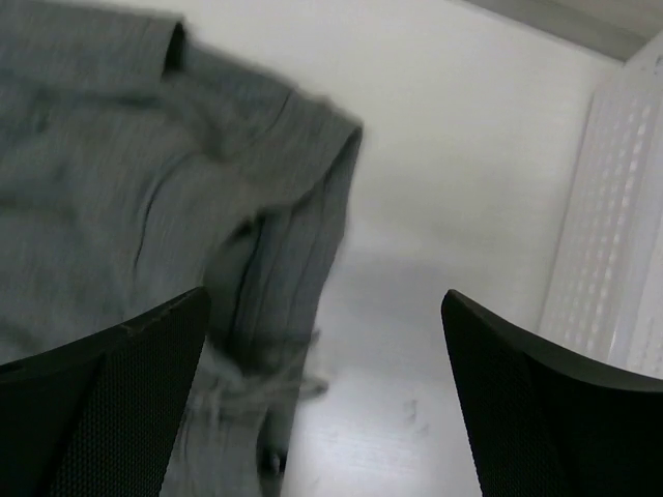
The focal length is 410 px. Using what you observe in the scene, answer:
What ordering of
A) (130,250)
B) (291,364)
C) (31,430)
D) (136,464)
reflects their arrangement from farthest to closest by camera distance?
(291,364), (130,250), (136,464), (31,430)

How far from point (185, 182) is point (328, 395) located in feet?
0.564

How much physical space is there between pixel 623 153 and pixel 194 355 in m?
0.260

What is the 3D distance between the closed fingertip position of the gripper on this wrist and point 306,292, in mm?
122

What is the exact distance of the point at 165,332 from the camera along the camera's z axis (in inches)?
4.38

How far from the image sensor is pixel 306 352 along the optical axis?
27.3 centimetres

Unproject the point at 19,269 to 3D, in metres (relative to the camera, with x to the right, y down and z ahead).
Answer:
(-0.192, 0.013, 0.237)

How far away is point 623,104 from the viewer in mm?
247

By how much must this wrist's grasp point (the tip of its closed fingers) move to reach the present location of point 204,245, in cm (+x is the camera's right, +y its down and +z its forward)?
(-7.1, -2.0, 7.9)

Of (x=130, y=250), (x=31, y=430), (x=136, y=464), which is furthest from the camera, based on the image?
(x=130, y=250)

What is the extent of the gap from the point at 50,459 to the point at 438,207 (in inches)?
10.10

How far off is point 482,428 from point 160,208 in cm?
20.2

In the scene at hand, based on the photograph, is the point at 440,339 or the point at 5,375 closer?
the point at 5,375

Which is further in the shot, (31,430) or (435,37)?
(435,37)

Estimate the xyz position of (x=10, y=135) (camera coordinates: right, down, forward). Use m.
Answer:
(-0.195, -0.067, 0.235)

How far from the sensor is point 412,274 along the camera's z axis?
0.939ft

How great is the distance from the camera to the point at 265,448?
0.267m

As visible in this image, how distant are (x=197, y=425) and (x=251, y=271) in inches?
3.86

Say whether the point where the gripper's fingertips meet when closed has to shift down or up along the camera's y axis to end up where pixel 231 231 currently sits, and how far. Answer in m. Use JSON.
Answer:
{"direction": "up", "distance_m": 0.029}

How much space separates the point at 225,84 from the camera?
25.4 cm

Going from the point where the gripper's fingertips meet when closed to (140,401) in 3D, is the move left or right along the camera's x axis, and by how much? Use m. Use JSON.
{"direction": "left", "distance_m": 0.043}

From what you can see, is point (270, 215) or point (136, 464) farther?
point (270, 215)

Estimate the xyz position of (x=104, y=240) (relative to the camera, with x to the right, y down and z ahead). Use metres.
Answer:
(-0.139, -0.004, 0.235)

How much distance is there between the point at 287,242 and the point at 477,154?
0.150 m

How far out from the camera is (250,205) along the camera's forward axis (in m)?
0.237

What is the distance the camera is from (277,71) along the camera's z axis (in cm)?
26.0

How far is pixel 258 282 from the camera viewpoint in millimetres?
261
